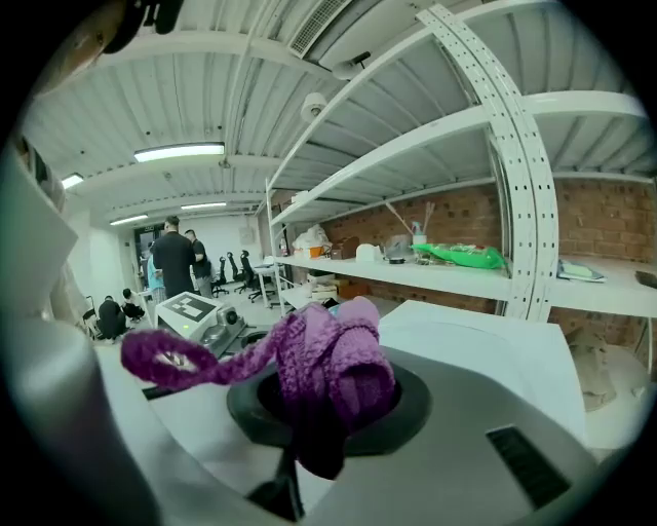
Prompt: Figure out whether the spot at pixel (441, 355) or the spot at pixel (263, 198) is nearer the camera.
Response: the spot at pixel (441, 355)

Prompt: How far from the camera would you say the spot at pixel (318, 155) is in m?
Response: 1.09 meters

Prompt: For this image, determine the depth of the spot at pixel (261, 141). Give it in m.
Response: 1.96 meters

Prompt: depth of the spot at pixel (230, 220) relative to the spot at pixel (272, 138), how much more
Give it in m.
Response: 3.01 meters

